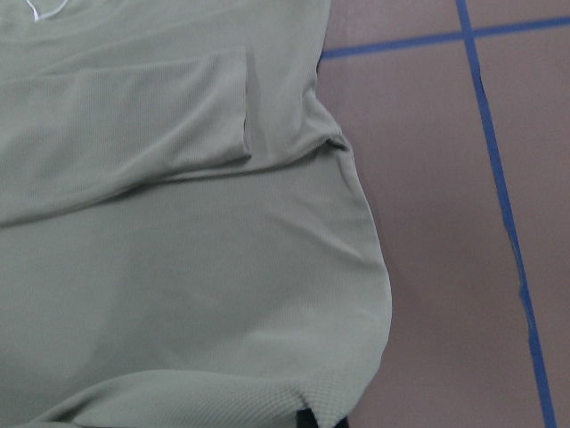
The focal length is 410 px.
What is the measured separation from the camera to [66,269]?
390 millimetres

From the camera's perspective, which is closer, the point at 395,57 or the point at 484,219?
the point at 484,219

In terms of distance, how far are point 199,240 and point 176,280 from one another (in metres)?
0.042

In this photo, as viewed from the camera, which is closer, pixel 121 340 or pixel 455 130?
pixel 121 340

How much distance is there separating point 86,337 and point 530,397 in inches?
15.76

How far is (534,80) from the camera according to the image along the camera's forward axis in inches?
16.31

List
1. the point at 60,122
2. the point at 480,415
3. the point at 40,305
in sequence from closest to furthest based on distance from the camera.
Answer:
the point at 480,415
the point at 40,305
the point at 60,122

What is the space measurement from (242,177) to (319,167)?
0.075 metres

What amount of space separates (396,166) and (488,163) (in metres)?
0.088

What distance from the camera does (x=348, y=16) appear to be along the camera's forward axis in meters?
0.433

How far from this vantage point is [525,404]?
360 millimetres

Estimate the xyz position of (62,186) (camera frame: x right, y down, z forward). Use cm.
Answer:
(-21.9, -2.5, 40.5)

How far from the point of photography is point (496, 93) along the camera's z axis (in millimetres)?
413

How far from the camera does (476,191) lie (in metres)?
0.395

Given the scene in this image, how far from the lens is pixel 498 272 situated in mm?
381

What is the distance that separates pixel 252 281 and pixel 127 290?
0.117 m

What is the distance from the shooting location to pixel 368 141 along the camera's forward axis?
40.7 centimetres

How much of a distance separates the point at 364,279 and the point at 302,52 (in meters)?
0.234

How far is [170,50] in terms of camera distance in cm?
42.8

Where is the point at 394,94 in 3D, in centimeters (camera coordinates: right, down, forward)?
(11.0, -11.9, 41.6)

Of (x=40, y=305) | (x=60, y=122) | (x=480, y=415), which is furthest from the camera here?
(x=60, y=122)

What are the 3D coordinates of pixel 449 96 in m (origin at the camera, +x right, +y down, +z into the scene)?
(0.164, -0.116, 0.414)

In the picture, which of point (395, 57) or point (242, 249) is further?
point (395, 57)
